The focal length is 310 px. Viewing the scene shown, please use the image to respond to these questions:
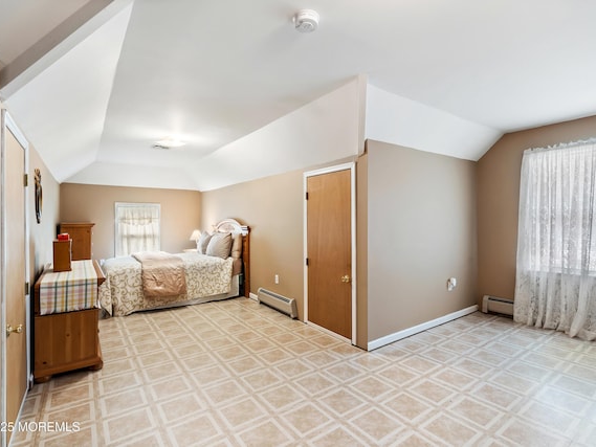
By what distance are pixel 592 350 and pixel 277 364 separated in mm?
3260

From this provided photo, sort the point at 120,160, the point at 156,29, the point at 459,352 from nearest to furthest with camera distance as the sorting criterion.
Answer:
the point at 156,29, the point at 459,352, the point at 120,160

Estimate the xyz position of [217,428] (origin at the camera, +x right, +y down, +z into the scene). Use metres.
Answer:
(-0.52, 1.34, 2.06)

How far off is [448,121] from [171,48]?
9.57ft

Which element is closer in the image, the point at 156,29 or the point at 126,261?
the point at 156,29

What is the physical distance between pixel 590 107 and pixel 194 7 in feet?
12.8

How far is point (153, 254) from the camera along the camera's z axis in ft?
17.4

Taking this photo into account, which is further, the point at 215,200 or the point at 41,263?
the point at 215,200

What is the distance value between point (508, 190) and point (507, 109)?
1342mm

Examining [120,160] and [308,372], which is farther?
[120,160]

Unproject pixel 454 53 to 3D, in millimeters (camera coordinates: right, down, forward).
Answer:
(1096, -1188, 2141)

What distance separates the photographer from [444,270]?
157 inches

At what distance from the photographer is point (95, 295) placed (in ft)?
9.24

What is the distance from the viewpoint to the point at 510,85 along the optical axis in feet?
8.72

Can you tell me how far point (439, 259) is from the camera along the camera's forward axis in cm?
393

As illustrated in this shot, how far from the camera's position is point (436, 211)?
12.8ft

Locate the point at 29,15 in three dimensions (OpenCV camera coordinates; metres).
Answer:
(-1.23, -0.96, 1.49)

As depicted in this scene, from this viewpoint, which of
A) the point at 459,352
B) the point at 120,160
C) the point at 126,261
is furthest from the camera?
the point at 120,160

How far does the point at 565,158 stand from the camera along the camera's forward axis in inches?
140

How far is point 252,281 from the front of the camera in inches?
210

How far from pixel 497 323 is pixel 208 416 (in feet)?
11.9

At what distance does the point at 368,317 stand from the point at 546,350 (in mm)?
1895

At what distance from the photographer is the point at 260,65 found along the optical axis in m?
2.34
